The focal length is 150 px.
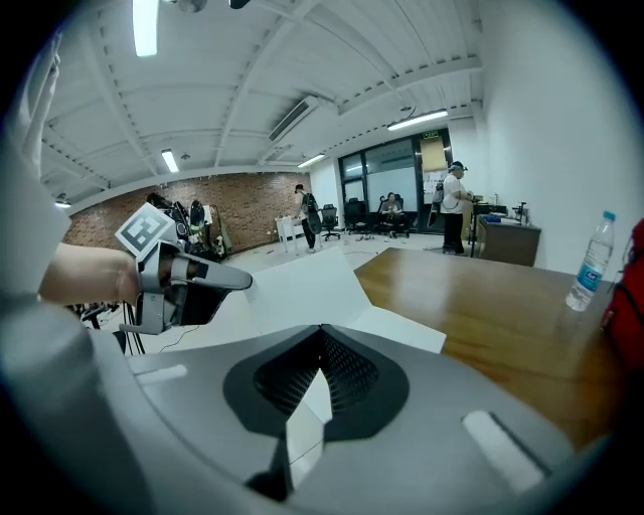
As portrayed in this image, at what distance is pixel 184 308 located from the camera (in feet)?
0.510

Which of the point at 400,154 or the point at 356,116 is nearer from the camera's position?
the point at 356,116

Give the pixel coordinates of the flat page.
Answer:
(403,329)

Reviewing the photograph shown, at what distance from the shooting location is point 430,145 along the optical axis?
270.0 centimetres

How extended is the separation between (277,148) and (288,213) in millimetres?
2294

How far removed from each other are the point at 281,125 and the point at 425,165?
3.363 meters

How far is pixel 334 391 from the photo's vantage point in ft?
0.270

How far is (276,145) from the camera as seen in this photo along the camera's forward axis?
3.078m

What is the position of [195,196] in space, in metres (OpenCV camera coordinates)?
(-3.640, -1.681, 3.457)

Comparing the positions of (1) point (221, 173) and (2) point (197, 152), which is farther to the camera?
(1) point (221, 173)

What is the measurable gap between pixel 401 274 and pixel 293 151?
15.737ft

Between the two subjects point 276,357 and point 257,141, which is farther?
point 257,141

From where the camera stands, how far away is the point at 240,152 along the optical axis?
3.353m

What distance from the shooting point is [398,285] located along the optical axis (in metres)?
0.367

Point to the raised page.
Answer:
(301, 286)

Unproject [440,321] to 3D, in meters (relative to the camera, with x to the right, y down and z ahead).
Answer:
(0.214, 0.121, 0.224)

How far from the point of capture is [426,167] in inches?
117.05

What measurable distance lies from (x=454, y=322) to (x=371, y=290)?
19.7 cm

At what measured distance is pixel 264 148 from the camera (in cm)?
348.8
